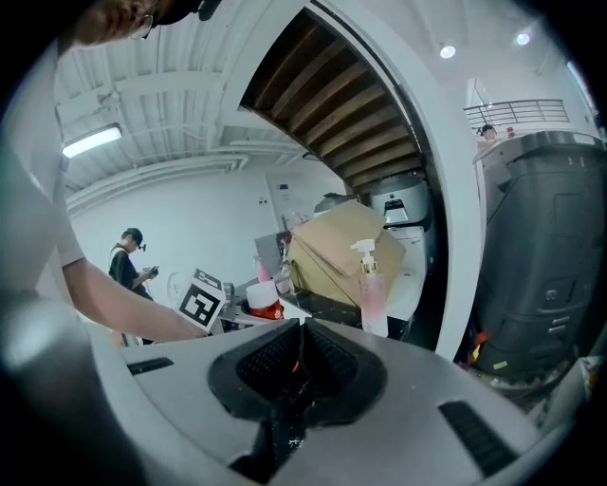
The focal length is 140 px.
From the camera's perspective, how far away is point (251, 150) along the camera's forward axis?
2.067 metres

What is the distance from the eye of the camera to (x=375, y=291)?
11.67 inches

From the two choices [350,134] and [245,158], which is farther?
[245,158]

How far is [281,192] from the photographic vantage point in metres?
3.039

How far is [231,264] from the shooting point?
242.5cm

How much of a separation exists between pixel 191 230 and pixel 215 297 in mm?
2583

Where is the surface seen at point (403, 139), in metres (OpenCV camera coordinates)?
(1.203, -1.278, 1.299)

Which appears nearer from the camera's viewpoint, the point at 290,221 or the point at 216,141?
the point at 216,141

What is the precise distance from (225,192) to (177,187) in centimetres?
85.6

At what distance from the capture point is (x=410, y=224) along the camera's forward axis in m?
1.063

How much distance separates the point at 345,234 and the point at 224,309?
19.20 inches

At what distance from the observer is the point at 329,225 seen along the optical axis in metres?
0.584

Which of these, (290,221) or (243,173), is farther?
(290,221)

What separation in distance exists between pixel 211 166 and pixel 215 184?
1.089 feet

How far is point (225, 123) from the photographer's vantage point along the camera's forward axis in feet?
4.434

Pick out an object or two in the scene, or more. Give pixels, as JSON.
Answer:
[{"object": "bottle", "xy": [263, 300]}]

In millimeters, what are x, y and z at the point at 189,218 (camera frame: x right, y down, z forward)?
(-1954, -428, 2016)

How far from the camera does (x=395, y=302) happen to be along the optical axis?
1.828 ft
